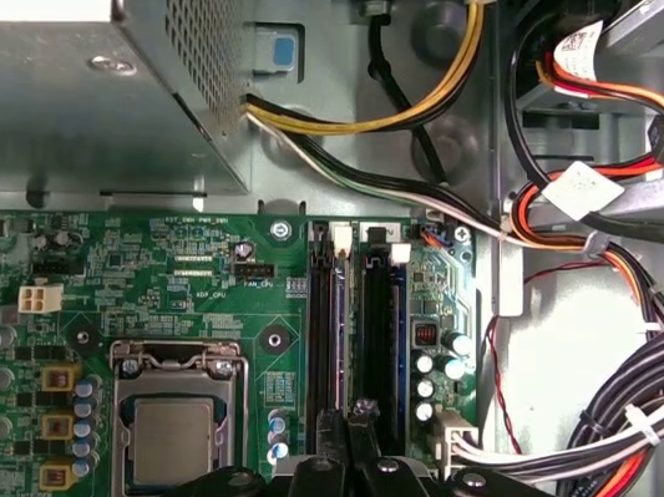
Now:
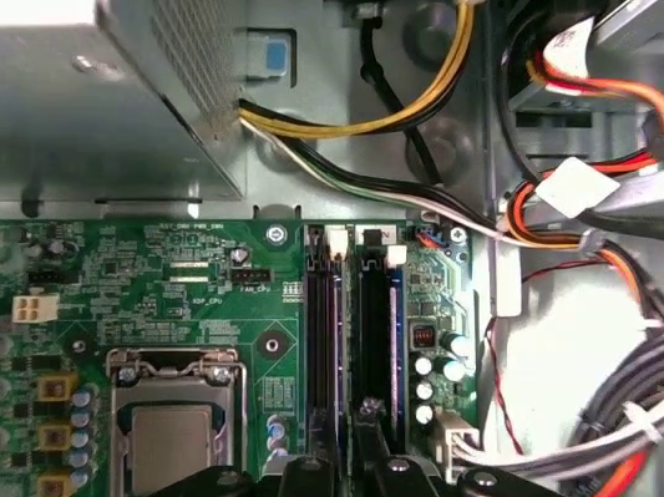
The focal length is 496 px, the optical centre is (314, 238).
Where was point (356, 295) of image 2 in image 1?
[359, 292]
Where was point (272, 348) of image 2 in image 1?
[274, 343]
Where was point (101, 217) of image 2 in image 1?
[106, 209]
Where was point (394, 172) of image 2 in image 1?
[399, 170]
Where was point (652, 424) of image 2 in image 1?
[650, 426]
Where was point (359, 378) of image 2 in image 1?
[360, 374]
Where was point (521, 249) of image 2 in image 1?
[524, 250]
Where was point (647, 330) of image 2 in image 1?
[647, 333]
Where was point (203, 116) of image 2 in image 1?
[212, 111]
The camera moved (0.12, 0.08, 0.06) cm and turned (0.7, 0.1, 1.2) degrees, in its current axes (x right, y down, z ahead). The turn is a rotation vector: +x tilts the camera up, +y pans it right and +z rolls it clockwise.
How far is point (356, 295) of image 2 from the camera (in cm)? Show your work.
Match in image 1: (359, 292)
Lens distortion: small
Corrected for the turn = (359, 292) rotated by (-0.7, -0.1, -1.2) degrees = (359, 297)
Parallax in x = 359 − 356 = 3 px, too small to triangulate
Estimated depth ≈ 18.3 cm
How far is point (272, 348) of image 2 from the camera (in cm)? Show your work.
Match in image 1: (274, 343)
Lens distortion: small
Corrected for the turn = (274, 343) rotated by (-0.7, -0.1, -1.2) degrees = (275, 350)
Parallax in x = 275 − 272 = 3 px, too small to triangulate
Estimated depth ≈ 19.4 cm
